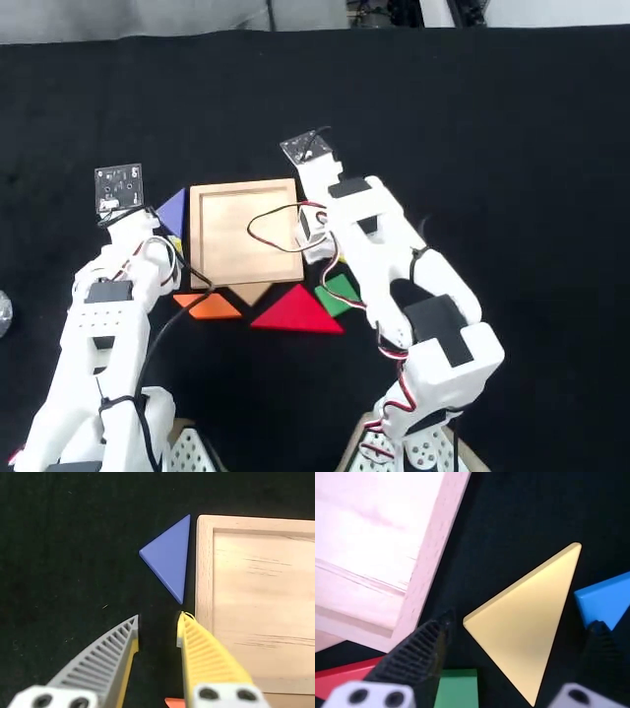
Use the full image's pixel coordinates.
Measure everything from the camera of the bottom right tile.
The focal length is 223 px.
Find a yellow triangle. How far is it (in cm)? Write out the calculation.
Location: (526, 620)
Edges: (484, 603), (557, 625)
Apparent size = sqrt((557 - 484)^2 + (625 - 603)^2) = 76 px
Real size: about 4.1 cm
Depth = focal length * real size / apparent size = 223 * 4.1 / 76 = 12.0 cm
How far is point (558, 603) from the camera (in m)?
0.116
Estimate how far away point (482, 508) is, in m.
0.105
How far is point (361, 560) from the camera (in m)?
0.114
